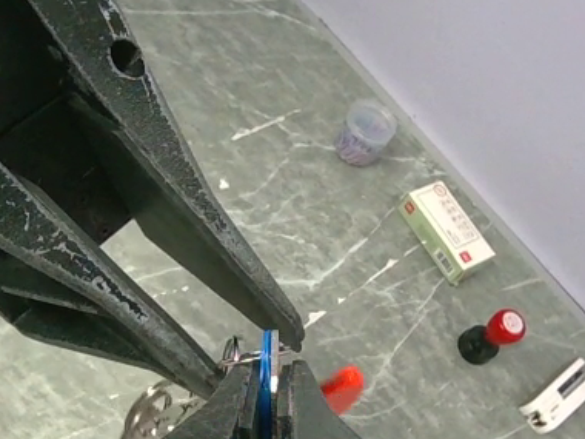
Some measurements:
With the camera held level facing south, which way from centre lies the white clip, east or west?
west
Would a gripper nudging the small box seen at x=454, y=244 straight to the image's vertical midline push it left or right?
left
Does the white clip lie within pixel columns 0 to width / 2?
no
